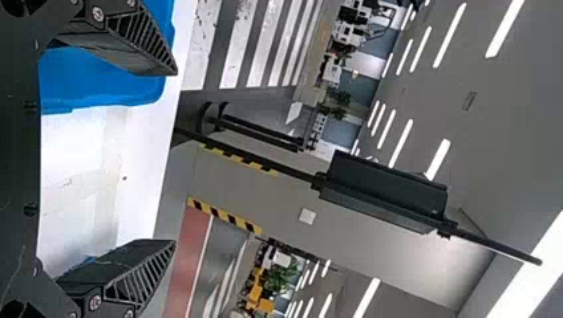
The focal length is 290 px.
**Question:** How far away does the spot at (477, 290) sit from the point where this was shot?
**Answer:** 2.33 meters.

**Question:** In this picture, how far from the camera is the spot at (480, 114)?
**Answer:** 3.43 meters.

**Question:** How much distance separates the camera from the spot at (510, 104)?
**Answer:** 2.88 meters.

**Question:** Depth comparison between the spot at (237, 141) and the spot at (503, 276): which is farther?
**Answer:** The spot at (237, 141).

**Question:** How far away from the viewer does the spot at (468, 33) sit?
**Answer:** 4.85 meters.

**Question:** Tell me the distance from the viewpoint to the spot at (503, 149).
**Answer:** 2.72 meters.

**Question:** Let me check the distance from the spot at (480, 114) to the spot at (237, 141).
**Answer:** 2.91 meters.

